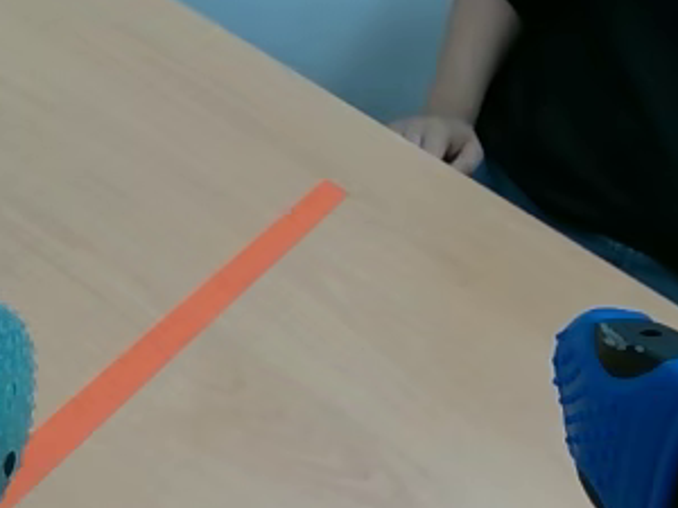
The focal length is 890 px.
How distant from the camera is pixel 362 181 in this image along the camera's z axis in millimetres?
615

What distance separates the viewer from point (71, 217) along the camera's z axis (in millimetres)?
506

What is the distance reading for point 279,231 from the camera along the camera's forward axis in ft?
1.812

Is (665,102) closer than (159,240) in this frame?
No

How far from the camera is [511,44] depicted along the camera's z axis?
35.51 inches

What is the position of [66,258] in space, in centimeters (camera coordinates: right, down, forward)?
(-14.6, 0.3, 48.5)

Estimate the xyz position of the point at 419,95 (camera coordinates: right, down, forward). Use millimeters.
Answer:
(105, -203, 1158)

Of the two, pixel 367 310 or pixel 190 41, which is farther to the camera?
pixel 190 41

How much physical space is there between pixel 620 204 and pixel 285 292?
1.425ft

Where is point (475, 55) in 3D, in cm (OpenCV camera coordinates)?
(13.6, -19.6, 88.7)

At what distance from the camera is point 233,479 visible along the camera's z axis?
1.367ft

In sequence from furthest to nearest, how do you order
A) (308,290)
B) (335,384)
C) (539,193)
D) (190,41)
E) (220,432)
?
1. (539,193)
2. (190,41)
3. (308,290)
4. (335,384)
5. (220,432)

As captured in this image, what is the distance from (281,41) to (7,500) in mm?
855

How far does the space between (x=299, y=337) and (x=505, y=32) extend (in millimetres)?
514

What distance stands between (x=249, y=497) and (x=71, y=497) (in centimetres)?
8.0

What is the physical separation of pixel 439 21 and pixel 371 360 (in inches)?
27.23

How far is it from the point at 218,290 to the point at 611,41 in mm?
470

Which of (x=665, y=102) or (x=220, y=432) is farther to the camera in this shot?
(x=665, y=102)

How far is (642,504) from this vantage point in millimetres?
103

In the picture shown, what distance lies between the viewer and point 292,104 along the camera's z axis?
654mm

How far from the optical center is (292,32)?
113.5cm

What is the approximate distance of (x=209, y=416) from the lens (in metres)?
0.438

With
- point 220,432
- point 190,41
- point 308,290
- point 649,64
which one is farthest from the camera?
point 649,64
